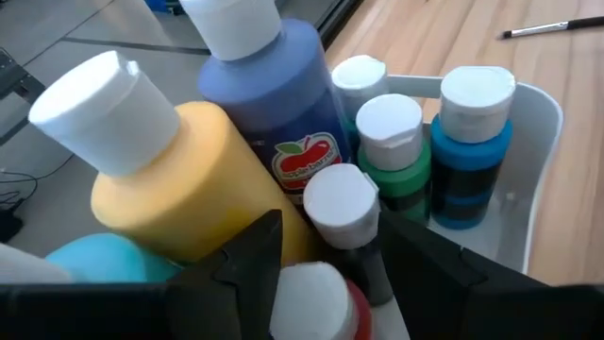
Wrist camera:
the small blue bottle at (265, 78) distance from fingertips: 5.6 centimeters
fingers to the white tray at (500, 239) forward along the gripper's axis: 5.8 centimeters
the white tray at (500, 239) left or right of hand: right
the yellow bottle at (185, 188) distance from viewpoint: 7.8 centimeters
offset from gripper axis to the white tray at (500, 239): 10.5 centimeters right / 4.2 centimeters down
